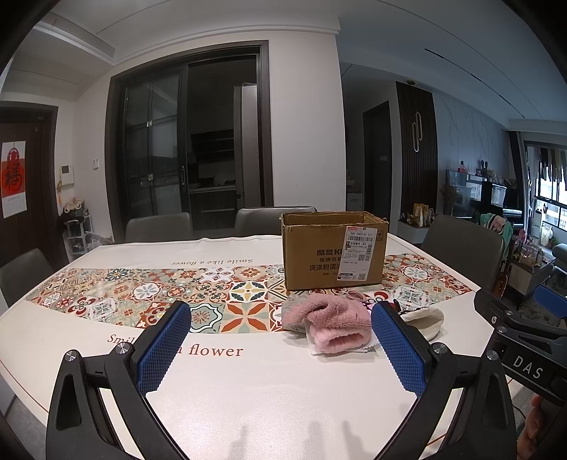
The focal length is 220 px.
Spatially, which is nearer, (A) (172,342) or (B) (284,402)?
(A) (172,342)

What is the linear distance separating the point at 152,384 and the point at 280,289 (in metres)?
0.436

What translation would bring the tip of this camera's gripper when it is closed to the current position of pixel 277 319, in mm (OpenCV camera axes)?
(-7, 111, 257)

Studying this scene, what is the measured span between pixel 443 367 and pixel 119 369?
0.116 m

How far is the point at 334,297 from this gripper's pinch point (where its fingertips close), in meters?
0.193

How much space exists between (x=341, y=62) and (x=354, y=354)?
2719 millimetres

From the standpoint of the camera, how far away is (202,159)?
11.466 feet

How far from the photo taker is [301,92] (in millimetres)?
1408

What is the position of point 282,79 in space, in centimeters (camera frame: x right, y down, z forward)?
(1.2, -126.5, 136.5)

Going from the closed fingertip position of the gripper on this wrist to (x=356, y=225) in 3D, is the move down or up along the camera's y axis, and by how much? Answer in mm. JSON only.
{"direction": "up", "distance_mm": 66}

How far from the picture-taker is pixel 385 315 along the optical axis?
9.3 centimetres

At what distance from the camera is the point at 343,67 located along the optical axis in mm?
1905

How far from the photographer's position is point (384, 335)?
92 mm

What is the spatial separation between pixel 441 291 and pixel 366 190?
3.480 m

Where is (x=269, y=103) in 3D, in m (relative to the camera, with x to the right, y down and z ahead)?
(-0.090, -1.061, 1.436)

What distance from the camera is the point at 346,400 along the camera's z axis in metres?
0.213

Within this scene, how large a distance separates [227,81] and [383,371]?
9.659 feet

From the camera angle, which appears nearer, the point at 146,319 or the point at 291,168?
the point at 146,319

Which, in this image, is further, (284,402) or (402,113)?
(402,113)

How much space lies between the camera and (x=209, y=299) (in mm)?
453

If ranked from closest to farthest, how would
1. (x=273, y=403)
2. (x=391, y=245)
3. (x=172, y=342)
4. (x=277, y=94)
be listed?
(x=172, y=342) → (x=273, y=403) → (x=391, y=245) → (x=277, y=94)

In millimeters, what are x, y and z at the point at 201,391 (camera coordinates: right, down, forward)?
(-107, 203, 227)

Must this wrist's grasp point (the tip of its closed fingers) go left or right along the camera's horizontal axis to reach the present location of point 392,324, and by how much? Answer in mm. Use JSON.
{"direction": "right", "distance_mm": 51}

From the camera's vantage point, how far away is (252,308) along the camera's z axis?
423mm

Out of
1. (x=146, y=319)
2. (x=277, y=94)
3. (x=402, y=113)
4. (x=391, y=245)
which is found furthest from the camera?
(x=402, y=113)

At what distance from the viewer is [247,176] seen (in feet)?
5.815

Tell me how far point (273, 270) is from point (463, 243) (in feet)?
2.084
